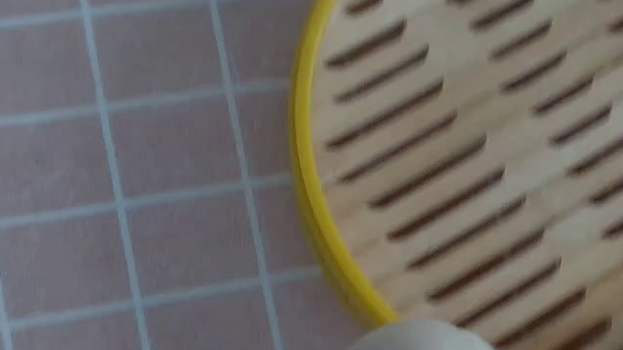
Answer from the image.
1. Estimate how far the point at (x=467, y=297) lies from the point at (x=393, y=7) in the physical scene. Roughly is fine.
113 millimetres
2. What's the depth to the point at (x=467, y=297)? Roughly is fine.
317 millimetres
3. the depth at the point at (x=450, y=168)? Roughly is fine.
328 millimetres
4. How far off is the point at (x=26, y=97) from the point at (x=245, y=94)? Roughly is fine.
80 millimetres
